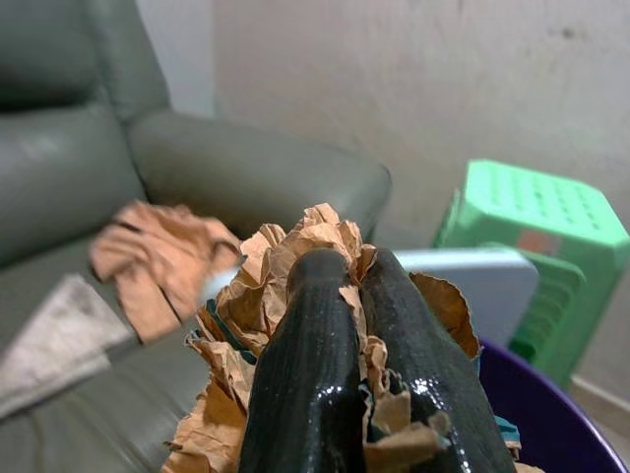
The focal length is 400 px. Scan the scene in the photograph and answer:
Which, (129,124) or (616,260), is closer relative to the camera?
(616,260)

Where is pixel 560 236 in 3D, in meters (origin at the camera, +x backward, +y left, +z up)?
(-0.595, -0.360, 0.001)

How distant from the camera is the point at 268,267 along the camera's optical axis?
11.2cm

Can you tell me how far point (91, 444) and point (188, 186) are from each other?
0.500 m

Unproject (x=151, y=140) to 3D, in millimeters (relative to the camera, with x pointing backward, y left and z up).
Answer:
(-838, 353, 202)

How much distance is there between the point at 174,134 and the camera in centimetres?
83.5

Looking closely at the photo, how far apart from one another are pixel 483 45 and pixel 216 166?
0.612 metres

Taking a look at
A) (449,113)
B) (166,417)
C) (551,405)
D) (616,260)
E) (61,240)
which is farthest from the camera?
(449,113)

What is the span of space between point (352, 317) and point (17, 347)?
593mm

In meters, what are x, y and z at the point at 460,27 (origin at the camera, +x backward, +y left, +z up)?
(-0.851, -0.301, 0.448)

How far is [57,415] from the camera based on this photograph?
0.439 meters

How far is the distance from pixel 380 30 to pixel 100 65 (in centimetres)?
62.1

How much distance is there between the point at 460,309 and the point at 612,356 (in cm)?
108.4

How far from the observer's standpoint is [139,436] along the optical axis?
42.4 centimetres

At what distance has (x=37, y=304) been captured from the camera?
1.892 ft

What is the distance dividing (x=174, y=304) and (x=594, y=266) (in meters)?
0.632

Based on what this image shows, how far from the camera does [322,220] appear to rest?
0.393 feet

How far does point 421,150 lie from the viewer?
99.4cm

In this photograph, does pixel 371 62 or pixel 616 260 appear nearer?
pixel 616 260

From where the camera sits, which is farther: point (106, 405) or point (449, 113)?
point (449, 113)

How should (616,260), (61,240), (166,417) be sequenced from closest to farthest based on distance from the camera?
1. (166,417)
2. (616,260)
3. (61,240)

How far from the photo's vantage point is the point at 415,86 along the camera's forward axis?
3.096ft

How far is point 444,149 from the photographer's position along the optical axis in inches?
37.84
